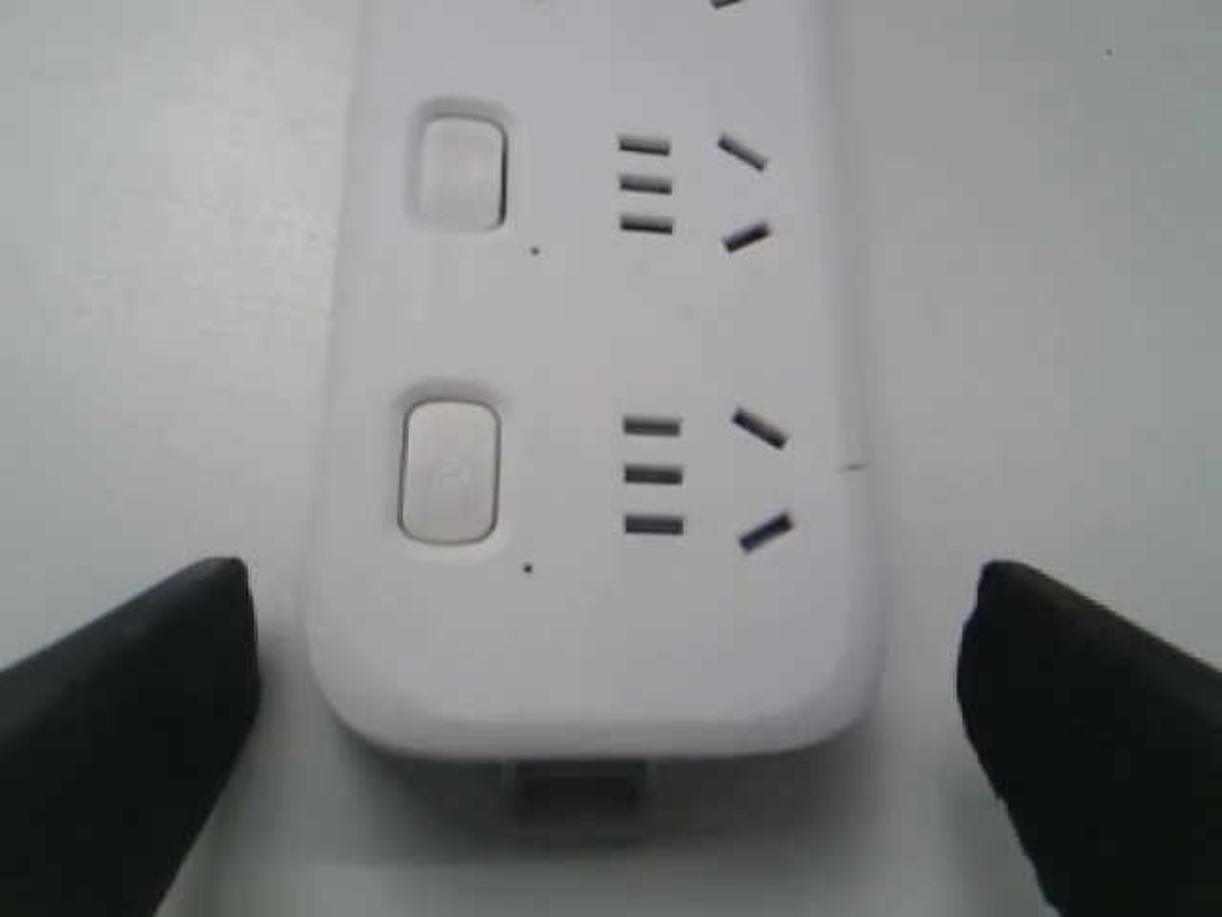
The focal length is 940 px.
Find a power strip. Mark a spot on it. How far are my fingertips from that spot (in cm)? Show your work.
Where the fingertips would meet: at (620, 666), depth ≈ 12.0 cm
Power strip: at (596, 533), depth ≈ 11.4 cm
Ahead = object depth − fingertip depth = 11.4 − 12.0 = -0.6 cm
Right of the fingertips ≈ -0.3 cm
Down from the fingertips ≈ -1.8 cm
Straight-line distance = √(ahead² + right² + down²) = √((-0.6)² + (-0.3)² + (-1.8)²) = 1.9 cm
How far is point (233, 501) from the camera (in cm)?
13.4
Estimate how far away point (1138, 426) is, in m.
0.162
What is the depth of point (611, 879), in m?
0.126
